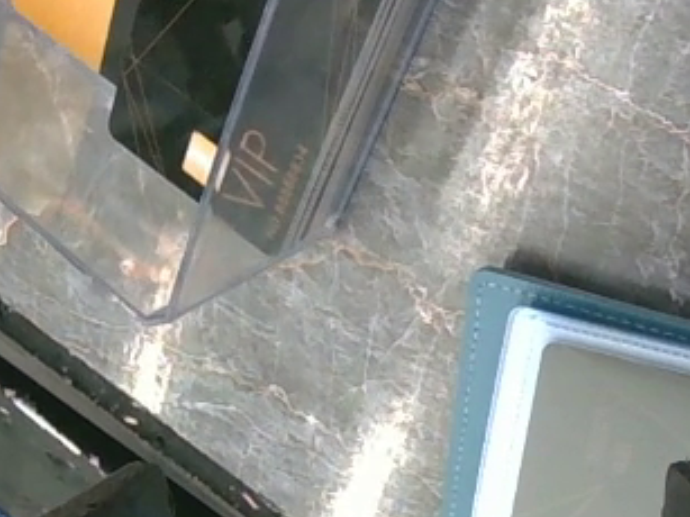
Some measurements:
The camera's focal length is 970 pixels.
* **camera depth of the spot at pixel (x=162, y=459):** 319 millimeters.
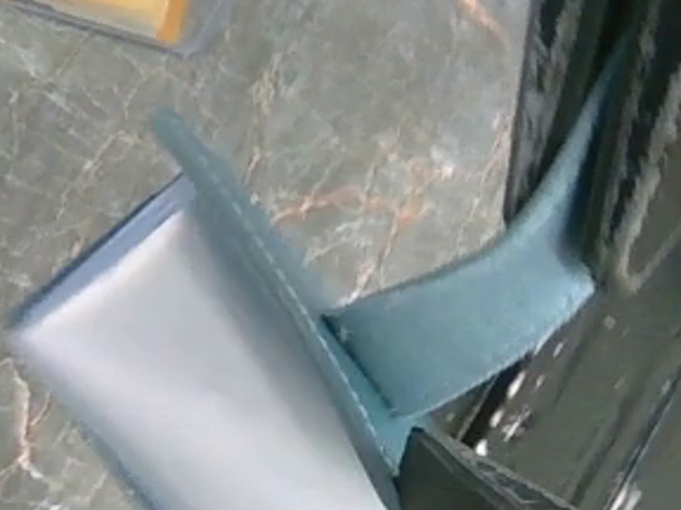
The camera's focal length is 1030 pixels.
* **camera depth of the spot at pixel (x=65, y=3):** 405 millimeters.
